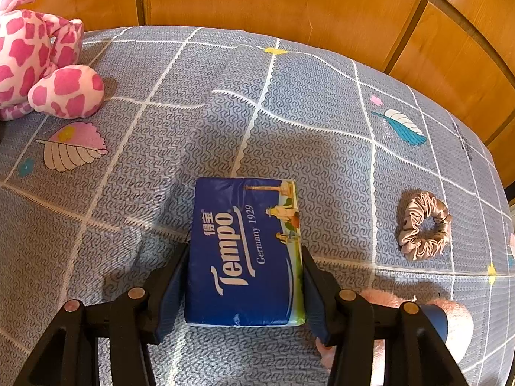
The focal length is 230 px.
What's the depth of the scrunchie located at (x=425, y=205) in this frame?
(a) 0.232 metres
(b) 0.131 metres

(b)

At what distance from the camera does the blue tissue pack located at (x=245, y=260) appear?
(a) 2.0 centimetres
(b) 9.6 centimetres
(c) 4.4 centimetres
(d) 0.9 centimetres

(b)

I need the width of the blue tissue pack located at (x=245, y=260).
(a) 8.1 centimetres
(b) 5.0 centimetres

(b)

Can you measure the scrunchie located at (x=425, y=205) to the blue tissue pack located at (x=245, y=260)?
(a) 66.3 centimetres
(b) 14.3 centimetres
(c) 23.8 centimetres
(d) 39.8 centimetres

(b)

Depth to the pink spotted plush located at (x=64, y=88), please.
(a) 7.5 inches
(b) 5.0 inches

(b)

